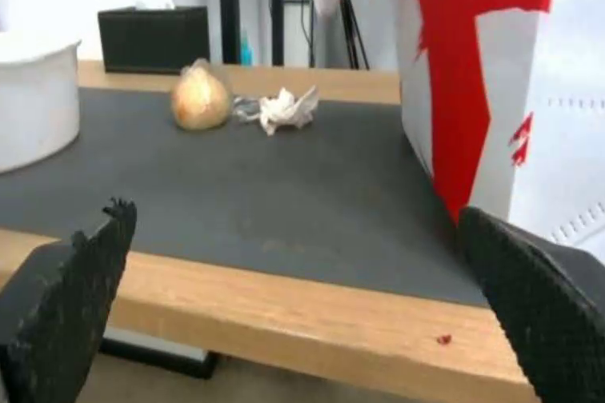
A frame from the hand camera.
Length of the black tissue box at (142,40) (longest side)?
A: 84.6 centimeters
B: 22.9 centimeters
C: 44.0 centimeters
B
